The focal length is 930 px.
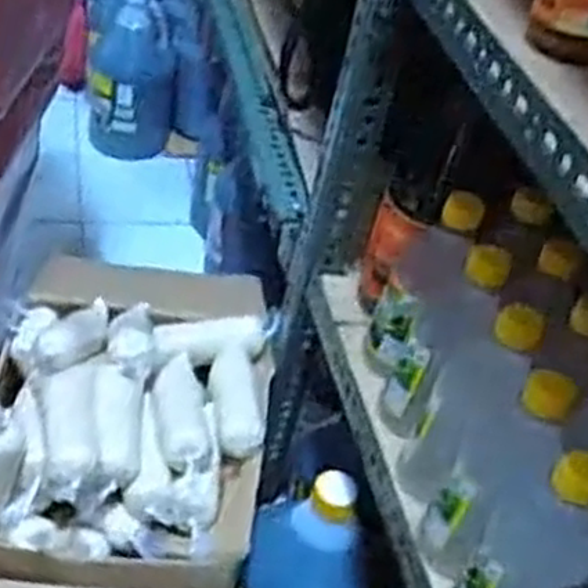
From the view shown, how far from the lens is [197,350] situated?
99.2cm

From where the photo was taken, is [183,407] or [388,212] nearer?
[388,212]

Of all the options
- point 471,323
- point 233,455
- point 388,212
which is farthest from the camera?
point 233,455

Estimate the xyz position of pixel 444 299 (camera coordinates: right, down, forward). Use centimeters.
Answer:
(10.9, 0.5, 71.4)

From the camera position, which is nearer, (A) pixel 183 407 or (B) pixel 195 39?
(A) pixel 183 407

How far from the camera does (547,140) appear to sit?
1.675 ft

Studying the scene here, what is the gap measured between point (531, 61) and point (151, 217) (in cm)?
101.1

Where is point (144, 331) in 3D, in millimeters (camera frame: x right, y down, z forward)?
(-163, 41, 1000)

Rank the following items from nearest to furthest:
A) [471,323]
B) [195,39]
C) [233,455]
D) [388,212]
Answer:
[471,323] → [388,212] → [233,455] → [195,39]

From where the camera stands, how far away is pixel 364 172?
835mm

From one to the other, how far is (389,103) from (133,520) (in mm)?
429

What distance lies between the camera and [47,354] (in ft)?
2.98

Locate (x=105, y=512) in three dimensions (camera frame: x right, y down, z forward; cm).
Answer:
(-17.2, 20.0, 82.7)

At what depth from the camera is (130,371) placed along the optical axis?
0.89m

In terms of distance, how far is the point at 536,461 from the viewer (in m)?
0.62

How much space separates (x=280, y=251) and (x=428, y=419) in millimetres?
357

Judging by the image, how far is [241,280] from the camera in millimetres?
1390

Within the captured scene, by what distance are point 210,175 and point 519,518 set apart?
0.93 meters

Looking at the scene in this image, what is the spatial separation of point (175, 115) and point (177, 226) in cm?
24.7

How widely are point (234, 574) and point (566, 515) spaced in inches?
13.42

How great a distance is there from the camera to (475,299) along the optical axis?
68.2 cm

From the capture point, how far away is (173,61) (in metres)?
1.64
